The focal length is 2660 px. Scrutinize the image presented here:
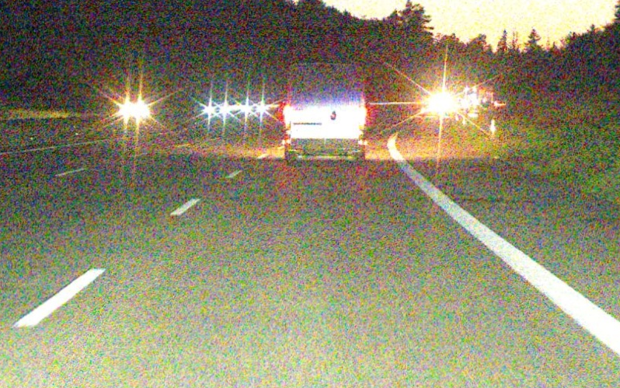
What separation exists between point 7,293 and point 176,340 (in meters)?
3.90

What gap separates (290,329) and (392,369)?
250 centimetres

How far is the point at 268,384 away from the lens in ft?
46.7

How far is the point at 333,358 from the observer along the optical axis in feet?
51.3

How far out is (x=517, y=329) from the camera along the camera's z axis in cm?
1784

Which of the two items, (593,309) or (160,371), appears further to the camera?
(593,309)

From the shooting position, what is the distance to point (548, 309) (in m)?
19.5

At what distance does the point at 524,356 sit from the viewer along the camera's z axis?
52.7 ft

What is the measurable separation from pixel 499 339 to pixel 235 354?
81.3 inches

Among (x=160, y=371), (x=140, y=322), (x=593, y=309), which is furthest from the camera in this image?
(x=593, y=309)

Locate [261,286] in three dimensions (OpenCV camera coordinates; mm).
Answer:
(-391, 739, 21491)

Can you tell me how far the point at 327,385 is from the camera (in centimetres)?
1435

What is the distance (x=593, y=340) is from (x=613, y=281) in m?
5.85

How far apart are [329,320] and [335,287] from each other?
3248mm

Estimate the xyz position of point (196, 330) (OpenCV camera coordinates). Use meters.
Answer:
(-0.74, 0.88, 17.33)

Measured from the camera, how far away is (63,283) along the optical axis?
840 inches

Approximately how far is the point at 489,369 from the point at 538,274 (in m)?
8.45

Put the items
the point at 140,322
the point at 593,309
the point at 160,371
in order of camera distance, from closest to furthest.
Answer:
the point at 160,371 < the point at 140,322 < the point at 593,309

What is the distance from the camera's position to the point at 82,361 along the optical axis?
15.2 metres

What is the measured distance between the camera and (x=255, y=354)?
15887mm

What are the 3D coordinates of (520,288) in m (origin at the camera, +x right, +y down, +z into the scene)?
(1.71, 0.77, 21.70)
